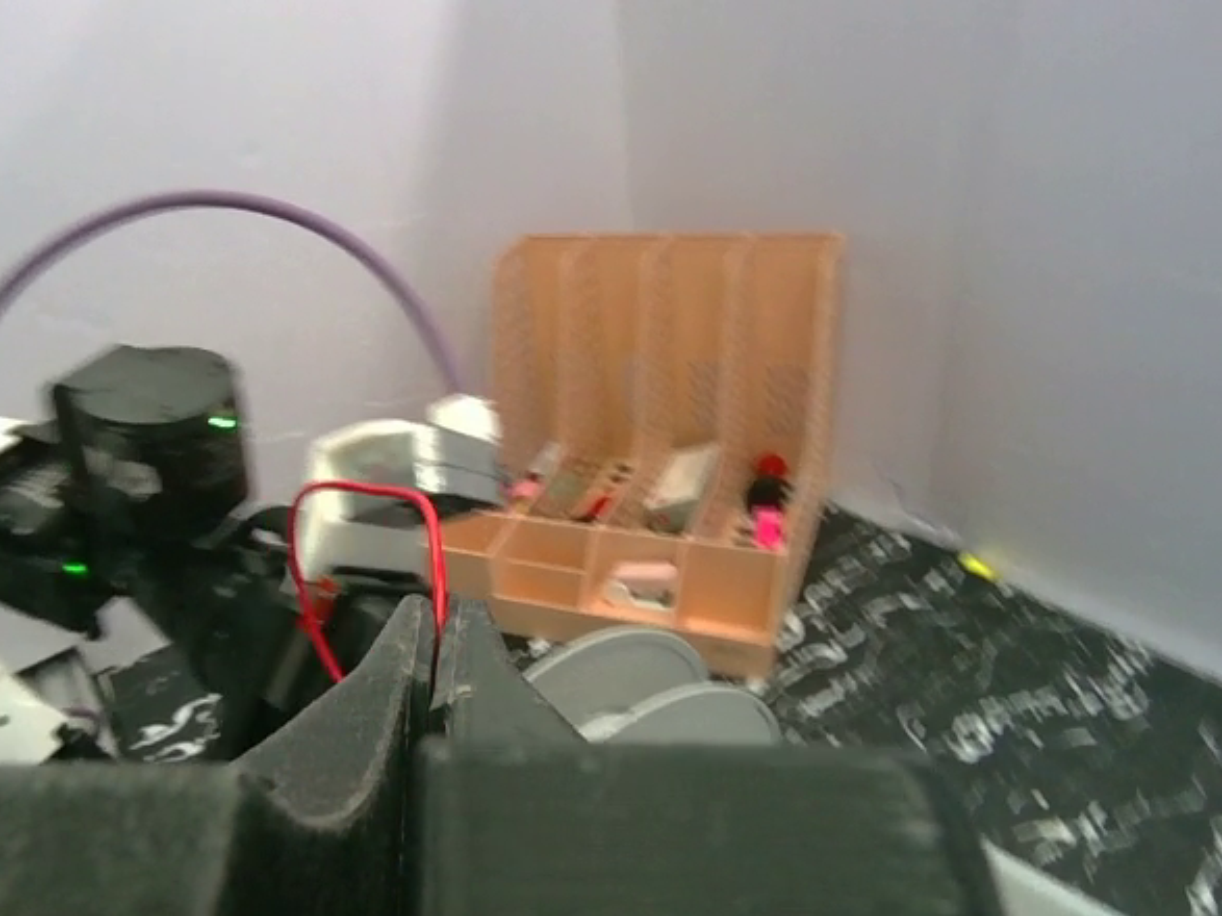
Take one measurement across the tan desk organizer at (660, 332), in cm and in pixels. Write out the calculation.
Physical size ≈ 35.4 cm
Edge pixels: (495, 401), (827, 463)
Size in the image = √((827 − 495)² + (463 − 401)²) = 338 px
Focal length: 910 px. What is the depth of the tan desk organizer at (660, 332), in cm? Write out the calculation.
Depth = focal length × physical size / size in the image = 910 × 35.4 / 338 = 95.3 cm
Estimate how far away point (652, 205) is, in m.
1.03
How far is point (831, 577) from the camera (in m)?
0.84
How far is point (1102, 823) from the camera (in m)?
0.59
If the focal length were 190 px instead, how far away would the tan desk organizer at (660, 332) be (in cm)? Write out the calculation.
Depth = focal length × physical size / size in the image = 190 × 35.4 / 338 = 19.9 cm
